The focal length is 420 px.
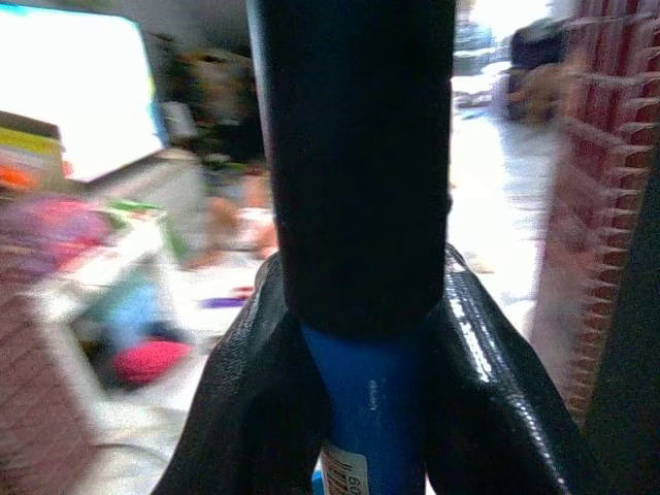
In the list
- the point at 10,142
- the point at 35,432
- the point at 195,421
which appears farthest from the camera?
the point at 10,142

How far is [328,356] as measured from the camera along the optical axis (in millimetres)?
63

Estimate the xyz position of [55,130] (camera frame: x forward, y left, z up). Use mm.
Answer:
(1060, 710, 286)

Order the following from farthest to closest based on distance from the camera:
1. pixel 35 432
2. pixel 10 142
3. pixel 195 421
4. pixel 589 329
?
pixel 10 142 → pixel 35 432 → pixel 589 329 → pixel 195 421

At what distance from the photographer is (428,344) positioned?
0.06m

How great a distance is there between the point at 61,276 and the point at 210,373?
1.00m

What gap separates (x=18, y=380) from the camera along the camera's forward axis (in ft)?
2.42

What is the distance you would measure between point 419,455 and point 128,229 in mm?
1167

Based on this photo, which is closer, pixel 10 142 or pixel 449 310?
pixel 449 310

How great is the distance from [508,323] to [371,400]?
0.02 metres

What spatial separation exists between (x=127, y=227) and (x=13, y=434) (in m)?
0.53

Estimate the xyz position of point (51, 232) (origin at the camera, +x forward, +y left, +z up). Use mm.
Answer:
(889, 604, 21)

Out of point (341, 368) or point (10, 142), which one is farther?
point (10, 142)

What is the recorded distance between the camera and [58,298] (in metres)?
0.85

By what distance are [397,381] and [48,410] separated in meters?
0.95

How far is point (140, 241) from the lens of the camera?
1098mm

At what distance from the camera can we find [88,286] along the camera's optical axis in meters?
0.92

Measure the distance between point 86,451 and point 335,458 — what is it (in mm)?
1013

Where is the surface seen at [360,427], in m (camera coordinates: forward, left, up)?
(0.067, -0.004, -0.030)

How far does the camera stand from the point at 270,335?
0.201 ft

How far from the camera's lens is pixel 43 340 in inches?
30.69

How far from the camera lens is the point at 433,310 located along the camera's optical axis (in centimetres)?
6.3

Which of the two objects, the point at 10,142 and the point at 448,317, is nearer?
the point at 448,317
